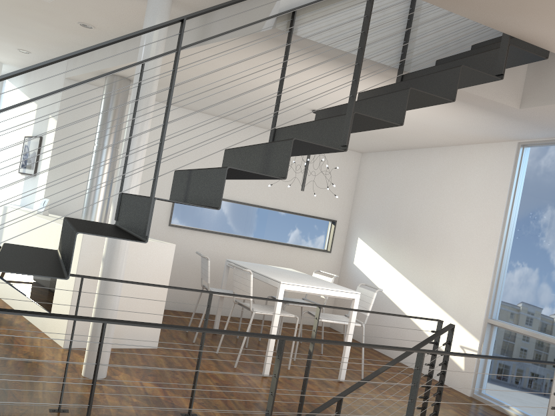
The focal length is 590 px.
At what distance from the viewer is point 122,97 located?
5425mm

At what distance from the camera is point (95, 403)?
3236 millimetres

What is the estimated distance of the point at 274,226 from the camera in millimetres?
7047

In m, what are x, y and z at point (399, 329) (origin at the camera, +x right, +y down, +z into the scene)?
(1.25, 1.24, 5.97)

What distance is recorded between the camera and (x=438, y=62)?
3662mm

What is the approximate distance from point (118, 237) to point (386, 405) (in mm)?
2775

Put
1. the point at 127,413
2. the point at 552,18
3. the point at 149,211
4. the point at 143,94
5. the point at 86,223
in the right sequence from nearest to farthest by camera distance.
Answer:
the point at 149,211 < the point at 552,18 < the point at 86,223 < the point at 127,413 < the point at 143,94

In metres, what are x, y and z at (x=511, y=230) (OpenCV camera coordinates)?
(1.96, 0.19, 4.91)

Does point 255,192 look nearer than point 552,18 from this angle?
No

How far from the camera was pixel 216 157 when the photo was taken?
6.65m

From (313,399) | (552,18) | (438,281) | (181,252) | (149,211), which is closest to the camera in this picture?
(149,211)

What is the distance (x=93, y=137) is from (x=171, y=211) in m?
1.10

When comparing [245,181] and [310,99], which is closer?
[310,99]

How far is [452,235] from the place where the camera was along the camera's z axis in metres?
5.48

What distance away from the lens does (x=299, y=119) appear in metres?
5.83

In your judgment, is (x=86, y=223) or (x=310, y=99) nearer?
(x=86, y=223)

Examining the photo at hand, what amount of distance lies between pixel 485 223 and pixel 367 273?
1884 mm

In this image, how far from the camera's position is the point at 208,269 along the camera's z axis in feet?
16.9

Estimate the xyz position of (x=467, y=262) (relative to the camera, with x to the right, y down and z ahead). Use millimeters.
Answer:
(1702, 485, 5216)

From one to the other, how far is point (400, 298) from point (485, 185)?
153 centimetres

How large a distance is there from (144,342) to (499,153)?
11.1ft

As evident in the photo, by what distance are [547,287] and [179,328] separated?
335cm

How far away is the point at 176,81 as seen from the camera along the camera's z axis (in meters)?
5.18
